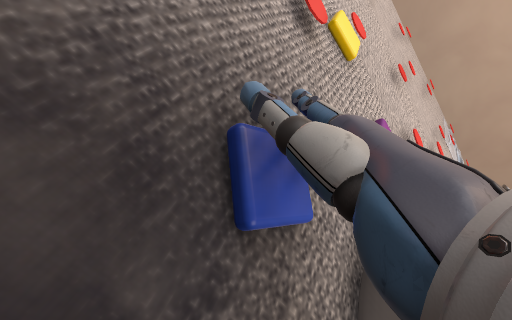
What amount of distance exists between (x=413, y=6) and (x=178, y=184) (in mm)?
1662

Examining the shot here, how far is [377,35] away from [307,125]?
71.2 centimetres

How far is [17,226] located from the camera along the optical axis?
3.38 inches

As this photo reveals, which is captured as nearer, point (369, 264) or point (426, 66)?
point (369, 264)

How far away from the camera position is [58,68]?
0.354 feet

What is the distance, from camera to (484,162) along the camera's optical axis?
165.5 centimetres

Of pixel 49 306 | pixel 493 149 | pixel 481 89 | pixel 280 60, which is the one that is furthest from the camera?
pixel 493 149

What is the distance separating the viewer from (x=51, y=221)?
0.092m

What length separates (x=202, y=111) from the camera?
6.24 inches

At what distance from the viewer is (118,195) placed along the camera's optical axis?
0.363ft

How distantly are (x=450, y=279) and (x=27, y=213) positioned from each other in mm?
128

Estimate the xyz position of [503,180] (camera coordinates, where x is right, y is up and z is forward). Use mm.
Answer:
(1737, -144, 1685)

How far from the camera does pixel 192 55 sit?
0.545 feet

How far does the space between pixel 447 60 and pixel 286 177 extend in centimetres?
170.5

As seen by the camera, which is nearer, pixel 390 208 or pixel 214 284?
pixel 390 208

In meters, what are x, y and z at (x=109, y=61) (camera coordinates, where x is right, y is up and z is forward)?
(-0.076, 0.051, 0.125)

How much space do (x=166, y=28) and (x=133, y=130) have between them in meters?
0.078

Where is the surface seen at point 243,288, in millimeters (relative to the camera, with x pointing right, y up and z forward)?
(-7, -77, 143)

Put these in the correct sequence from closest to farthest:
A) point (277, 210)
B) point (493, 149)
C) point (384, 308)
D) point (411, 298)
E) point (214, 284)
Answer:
point (411, 298) < point (214, 284) < point (277, 210) < point (384, 308) < point (493, 149)

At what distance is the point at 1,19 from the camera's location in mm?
99

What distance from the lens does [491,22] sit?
1.199 m

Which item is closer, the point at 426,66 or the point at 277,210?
the point at 277,210

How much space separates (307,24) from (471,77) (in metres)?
1.594
